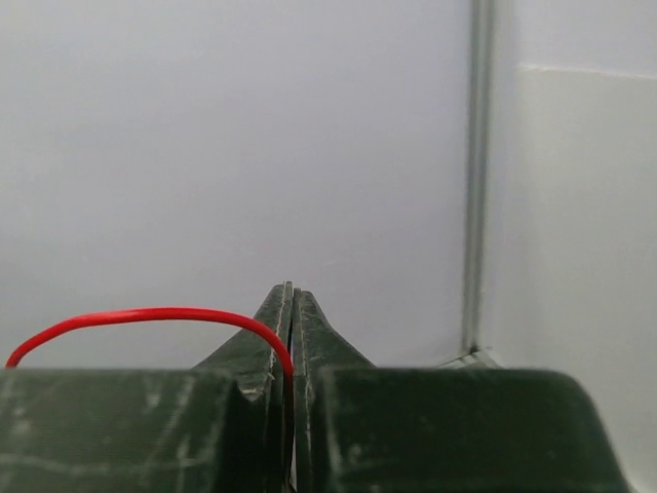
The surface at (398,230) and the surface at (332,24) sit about 0.376 m from each other.
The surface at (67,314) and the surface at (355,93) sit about 0.581 m from each other.
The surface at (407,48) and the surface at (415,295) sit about 0.469 m from each other.
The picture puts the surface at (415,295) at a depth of 0.925 m.
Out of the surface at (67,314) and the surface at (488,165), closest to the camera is the surface at (67,314).
